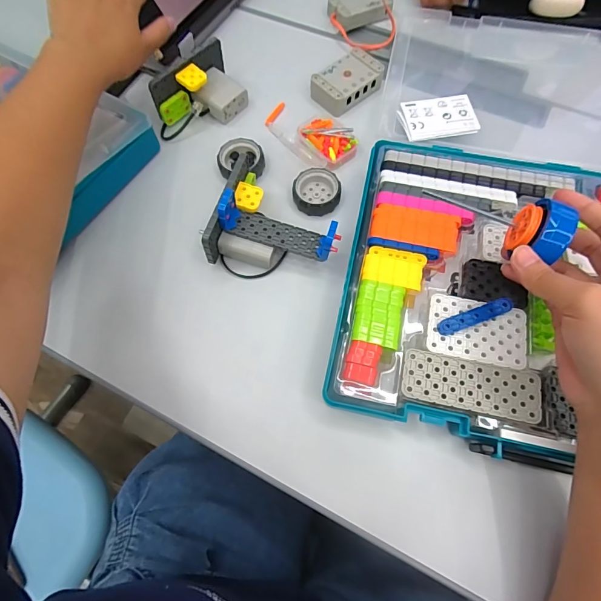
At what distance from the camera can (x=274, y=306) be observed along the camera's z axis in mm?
347

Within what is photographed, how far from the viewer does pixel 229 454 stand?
30.9cm

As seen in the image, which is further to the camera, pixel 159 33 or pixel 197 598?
pixel 159 33

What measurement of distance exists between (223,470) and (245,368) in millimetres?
195

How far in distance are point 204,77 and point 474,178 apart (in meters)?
0.292

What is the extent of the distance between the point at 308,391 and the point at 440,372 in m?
0.110

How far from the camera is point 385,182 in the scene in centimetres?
34.6

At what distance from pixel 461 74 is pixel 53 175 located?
0.458m

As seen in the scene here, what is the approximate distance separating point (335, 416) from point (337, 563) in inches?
9.65

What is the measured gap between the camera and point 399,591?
382mm

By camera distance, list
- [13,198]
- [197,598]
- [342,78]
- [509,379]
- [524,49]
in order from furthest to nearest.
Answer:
[524,49] → [342,78] → [509,379] → [13,198] → [197,598]

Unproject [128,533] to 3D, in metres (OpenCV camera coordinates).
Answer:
(-0.201, 0.272, 0.434)

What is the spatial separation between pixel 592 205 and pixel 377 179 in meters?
0.166

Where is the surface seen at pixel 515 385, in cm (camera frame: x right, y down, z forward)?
(16.1, 6.4, 27.9)

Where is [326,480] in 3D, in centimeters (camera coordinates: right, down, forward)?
(2.1, 14.4, 29.9)

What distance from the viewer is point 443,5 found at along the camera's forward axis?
0.469 meters

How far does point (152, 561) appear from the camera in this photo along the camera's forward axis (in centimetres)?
40.5

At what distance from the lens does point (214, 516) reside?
0.421 meters

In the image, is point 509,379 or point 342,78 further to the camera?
point 342,78

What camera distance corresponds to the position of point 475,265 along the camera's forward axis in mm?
315

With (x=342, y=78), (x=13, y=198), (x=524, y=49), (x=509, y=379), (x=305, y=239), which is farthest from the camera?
(x=524, y=49)

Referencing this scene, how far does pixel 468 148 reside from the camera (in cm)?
43.0

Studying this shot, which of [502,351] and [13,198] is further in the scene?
[502,351]
